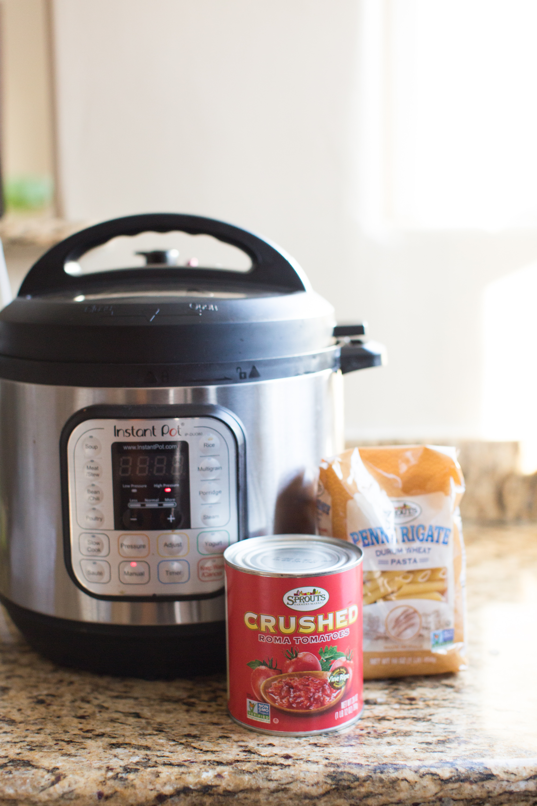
From the lens, the digital display at pixel (151, 485) is about 34 in away.
The estimated depth of the can of crushed tomatoes at pixel (294, 634) from the camera is 32 in.
In this image, the depth of pixel (208, 586) is roughly 34 in.
